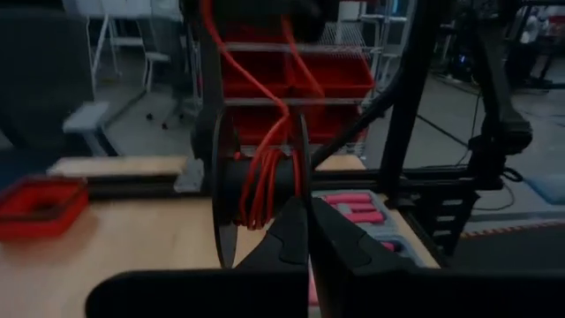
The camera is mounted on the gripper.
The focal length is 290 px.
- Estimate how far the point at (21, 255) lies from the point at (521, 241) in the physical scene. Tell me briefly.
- Roughly 215.8 centimeters.
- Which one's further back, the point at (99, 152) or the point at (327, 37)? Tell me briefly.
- The point at (327, 37), I'd say.
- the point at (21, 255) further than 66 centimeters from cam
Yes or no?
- No.
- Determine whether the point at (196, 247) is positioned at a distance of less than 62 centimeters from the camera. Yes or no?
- Yes.
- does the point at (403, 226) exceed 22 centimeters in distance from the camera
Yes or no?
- Yes.
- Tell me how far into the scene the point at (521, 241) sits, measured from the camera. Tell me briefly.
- 162.9 centimeters from the camera.
